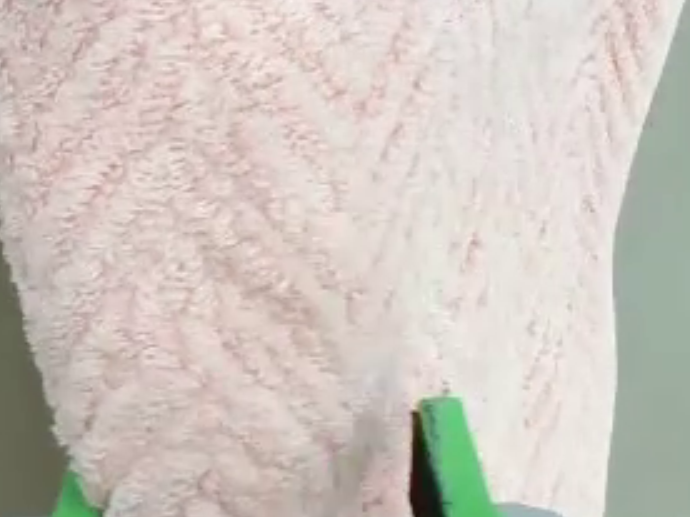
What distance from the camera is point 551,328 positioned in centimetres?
19.9

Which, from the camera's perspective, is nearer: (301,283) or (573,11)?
(301,283)

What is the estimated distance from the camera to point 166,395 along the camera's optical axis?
0.401 ft

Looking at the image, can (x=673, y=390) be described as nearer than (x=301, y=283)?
No

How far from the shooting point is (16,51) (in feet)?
0.35

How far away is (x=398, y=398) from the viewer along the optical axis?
0.15m

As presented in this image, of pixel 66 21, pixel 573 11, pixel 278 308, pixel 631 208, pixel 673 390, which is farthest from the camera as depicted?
pixel 673 390

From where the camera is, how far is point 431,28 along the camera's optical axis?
0.15 m

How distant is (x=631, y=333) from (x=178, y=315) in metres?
0.28

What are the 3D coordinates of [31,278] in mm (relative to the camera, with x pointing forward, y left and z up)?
(115, 41, -3)

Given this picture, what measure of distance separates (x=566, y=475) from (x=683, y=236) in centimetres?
19.9

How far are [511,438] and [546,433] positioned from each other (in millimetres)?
15

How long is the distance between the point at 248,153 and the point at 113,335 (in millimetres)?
31

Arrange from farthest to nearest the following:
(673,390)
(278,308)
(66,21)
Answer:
(673,390)
(278,308)
(66,21)

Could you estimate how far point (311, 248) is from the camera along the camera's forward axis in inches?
5.17

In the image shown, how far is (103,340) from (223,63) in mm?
40

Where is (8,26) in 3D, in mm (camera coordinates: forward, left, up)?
(106, 42, 29)

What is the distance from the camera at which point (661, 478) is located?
405mm

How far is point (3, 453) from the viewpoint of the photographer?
0.651ft

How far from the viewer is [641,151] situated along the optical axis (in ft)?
1.13

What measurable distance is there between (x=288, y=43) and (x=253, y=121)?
0.01 m

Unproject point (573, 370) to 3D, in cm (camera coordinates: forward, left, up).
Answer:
(21.0, -5.4, -2.7)
